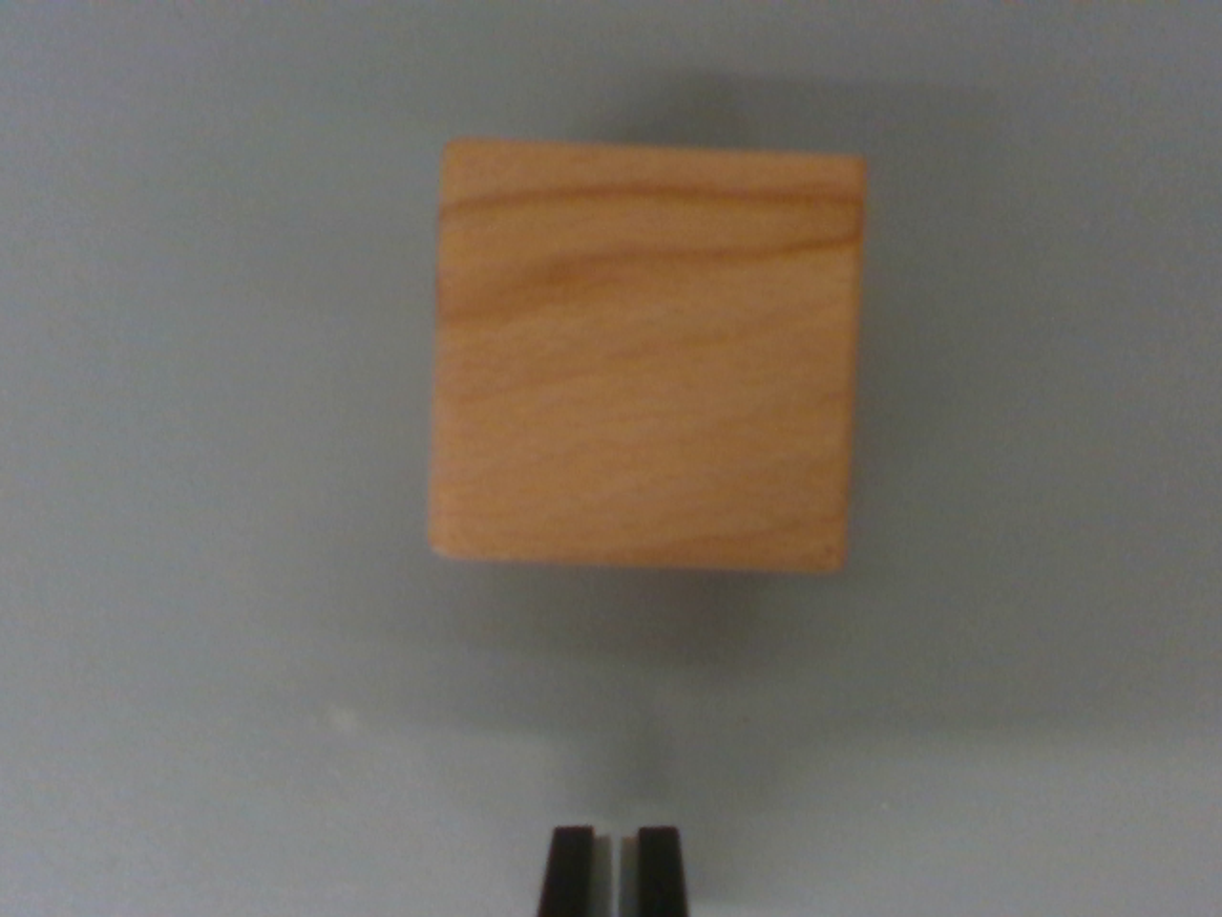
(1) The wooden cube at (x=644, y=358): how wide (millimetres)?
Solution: Best guess: 44 millimetres.
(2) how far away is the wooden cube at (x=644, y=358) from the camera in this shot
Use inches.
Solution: Its depth is about 4.8 inches.
